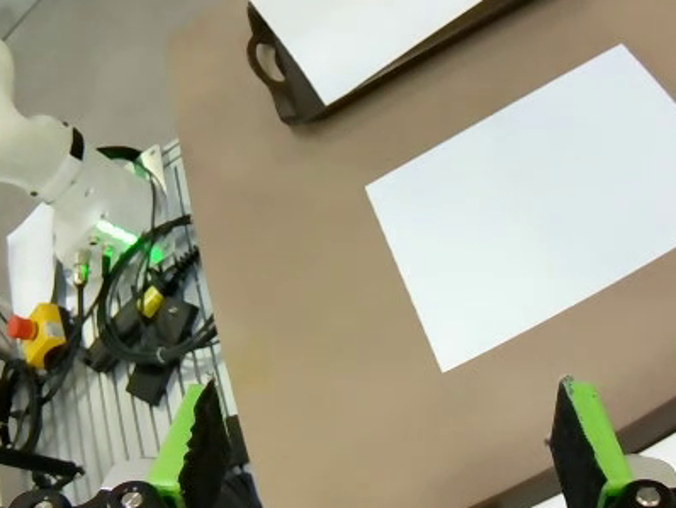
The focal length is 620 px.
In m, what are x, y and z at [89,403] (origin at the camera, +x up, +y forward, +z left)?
(-0.229, 0.865, 0.379)

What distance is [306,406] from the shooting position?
0.537m

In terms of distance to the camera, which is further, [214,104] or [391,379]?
[214,104]

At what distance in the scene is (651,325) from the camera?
1.395 feet

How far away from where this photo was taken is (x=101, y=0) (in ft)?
10.518

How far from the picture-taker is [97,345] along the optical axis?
85.4 centimetres

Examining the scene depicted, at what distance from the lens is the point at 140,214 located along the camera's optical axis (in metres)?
0.908

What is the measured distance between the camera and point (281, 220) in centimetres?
64.1

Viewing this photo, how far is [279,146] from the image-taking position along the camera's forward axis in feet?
2.258

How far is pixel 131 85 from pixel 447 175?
2.342m

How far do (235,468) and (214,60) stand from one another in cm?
54.2

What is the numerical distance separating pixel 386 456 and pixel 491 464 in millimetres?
88

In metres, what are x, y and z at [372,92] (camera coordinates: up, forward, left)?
(0.177, 0.659, -0.037)

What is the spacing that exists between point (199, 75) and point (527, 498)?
2.242 feet

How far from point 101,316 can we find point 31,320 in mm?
133

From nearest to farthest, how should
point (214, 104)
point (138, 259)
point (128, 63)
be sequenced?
point (214, 104) < point (138, 259) < point (128, 63)

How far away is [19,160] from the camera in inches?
29.19

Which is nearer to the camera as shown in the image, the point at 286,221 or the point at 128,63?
the point at 286,221

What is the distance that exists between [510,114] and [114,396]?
0.662 meters

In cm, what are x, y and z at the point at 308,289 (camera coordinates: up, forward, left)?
(-3.4, 58.8, 2.9)

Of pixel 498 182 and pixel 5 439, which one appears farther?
pixel 5 439

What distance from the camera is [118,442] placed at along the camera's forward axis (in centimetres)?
80.6

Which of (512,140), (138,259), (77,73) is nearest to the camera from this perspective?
(512,140)
